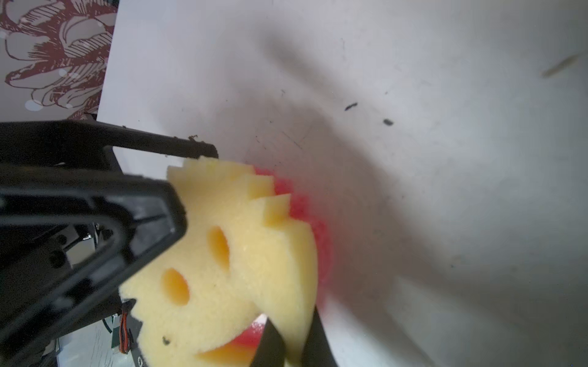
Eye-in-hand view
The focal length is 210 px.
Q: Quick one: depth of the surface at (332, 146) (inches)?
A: approximately 4.3 in
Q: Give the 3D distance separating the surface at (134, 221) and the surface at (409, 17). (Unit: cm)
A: approximately 12.4 cm
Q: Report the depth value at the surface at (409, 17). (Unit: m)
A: approximately 0.089 m
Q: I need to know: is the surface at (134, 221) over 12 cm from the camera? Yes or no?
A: no
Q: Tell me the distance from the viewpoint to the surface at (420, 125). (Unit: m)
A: approximately 0.087 m
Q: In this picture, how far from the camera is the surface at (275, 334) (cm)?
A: approximately 6.7 cm
